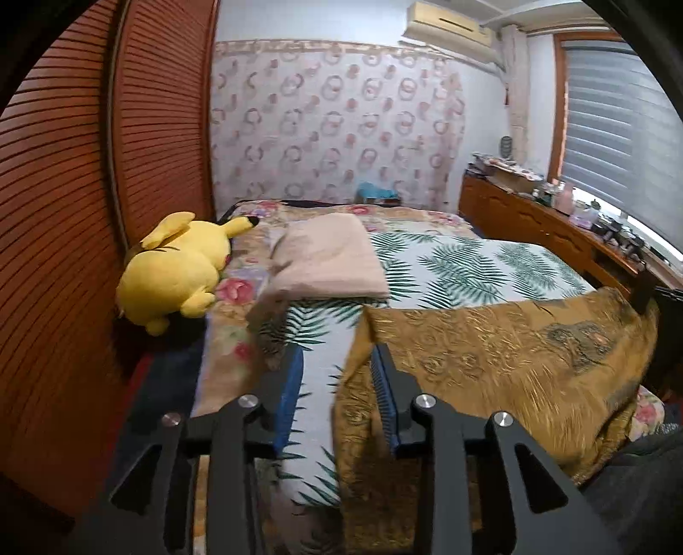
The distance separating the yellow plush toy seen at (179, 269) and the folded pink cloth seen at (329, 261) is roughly 35.1 cm.
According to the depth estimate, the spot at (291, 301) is 32.2 cm from the camera.
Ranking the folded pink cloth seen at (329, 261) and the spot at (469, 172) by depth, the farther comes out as the spot at (469, 172).
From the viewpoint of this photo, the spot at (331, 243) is 39.8 cm away.
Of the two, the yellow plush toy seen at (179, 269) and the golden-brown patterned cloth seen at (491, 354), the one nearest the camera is the golden-brown patterned cloth.
